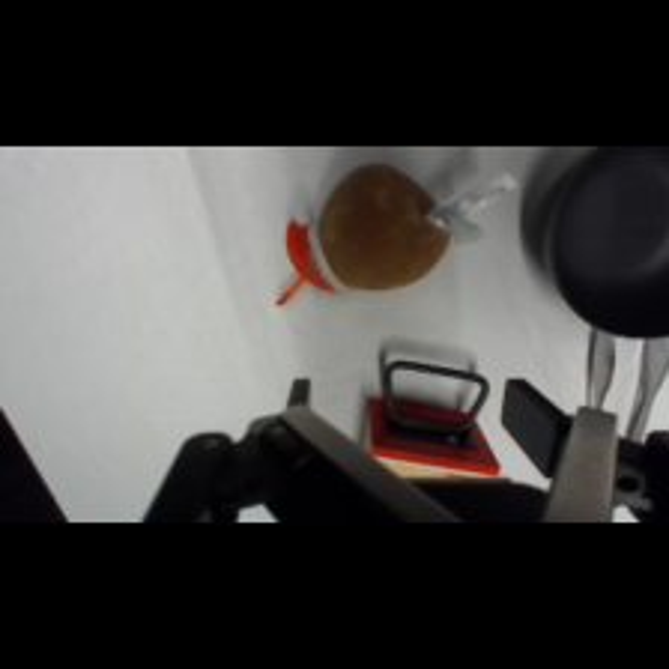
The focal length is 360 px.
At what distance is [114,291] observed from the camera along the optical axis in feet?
1.240

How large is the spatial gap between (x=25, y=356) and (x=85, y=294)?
11.7 cm

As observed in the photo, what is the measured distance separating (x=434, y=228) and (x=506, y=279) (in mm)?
117

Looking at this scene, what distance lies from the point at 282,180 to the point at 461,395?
0.286m

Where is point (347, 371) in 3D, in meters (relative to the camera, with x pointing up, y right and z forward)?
(-0.036, 0.013, 0.394)

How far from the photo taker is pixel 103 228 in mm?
356

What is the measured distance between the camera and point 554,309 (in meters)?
0.357

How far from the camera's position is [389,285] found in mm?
302

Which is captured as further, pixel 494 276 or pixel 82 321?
pixel 82 321

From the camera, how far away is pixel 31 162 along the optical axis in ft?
1.109

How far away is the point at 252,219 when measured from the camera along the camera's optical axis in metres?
0.345

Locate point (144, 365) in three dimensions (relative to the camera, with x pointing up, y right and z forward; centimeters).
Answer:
(-3.0, -21.5, 40.7)

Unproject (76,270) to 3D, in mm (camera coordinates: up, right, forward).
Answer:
(71, -268, 373)

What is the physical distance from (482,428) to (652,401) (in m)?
0.176

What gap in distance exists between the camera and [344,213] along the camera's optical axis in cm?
26.9

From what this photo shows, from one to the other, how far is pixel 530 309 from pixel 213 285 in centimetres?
31.9

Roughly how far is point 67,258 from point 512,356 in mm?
469

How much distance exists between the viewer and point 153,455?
0.451 metres

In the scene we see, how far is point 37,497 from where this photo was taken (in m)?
0.483

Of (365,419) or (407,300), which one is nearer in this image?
(407,300)
